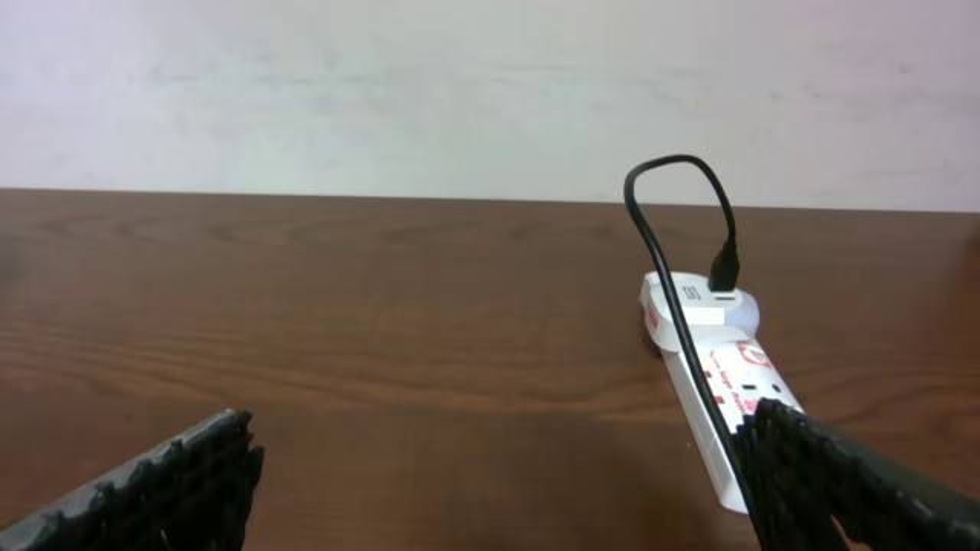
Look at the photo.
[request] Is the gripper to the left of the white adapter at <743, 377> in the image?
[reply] Yes.
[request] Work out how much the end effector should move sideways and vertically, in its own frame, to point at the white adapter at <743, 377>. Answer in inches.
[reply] Right 6.3 in, down 4.6 in.
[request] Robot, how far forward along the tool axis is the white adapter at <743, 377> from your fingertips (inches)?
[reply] Approximately 7.3 in.
